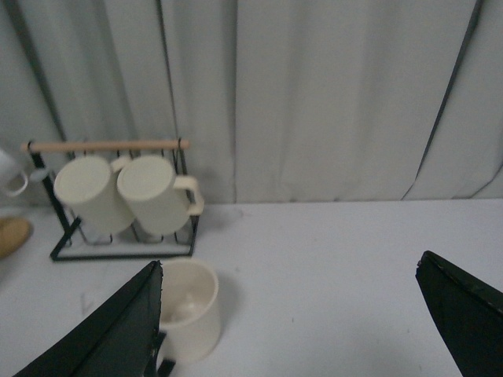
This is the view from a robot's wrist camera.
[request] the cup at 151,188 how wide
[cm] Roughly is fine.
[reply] About 8 cm.
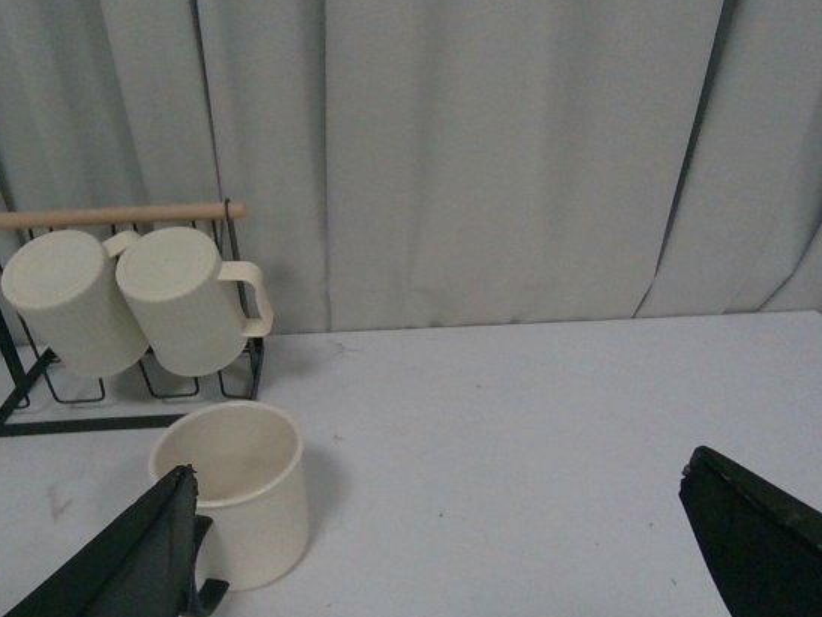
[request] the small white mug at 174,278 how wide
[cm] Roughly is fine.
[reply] About 10 cm.
